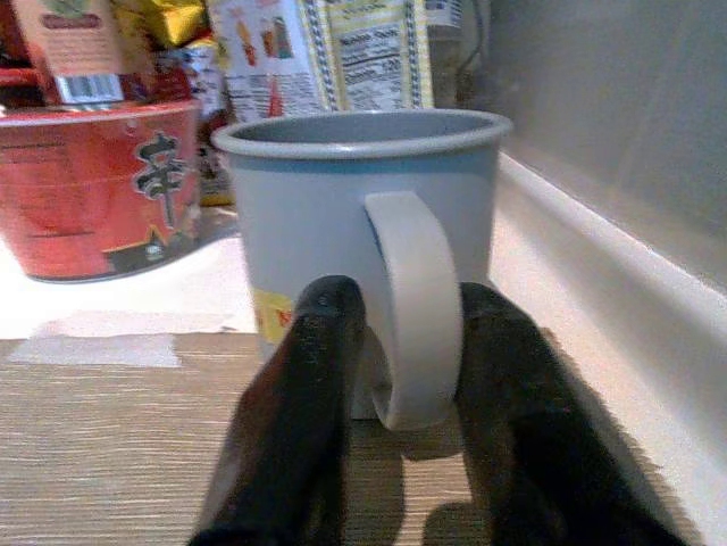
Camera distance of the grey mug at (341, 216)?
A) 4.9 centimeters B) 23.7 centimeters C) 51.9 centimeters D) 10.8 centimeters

D

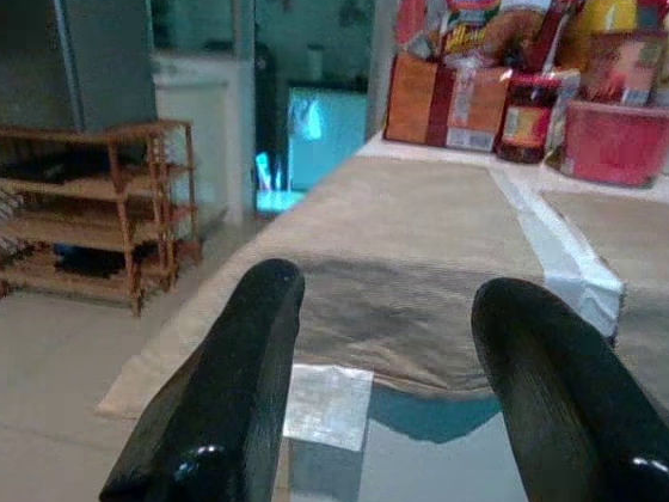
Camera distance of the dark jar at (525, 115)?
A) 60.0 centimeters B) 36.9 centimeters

A

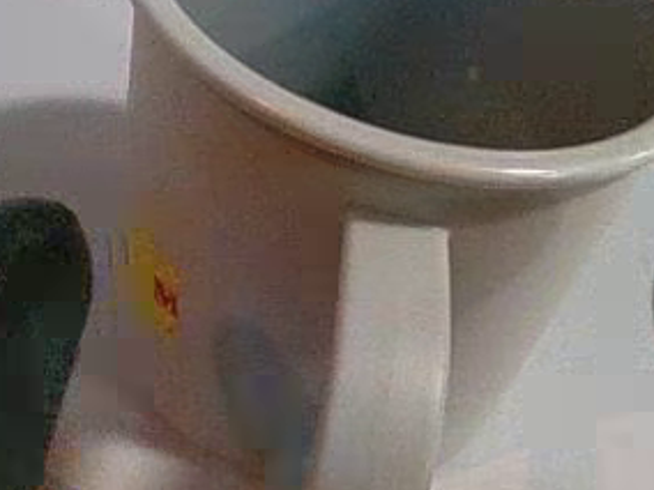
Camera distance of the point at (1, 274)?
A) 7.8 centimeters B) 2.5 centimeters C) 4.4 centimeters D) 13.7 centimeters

A

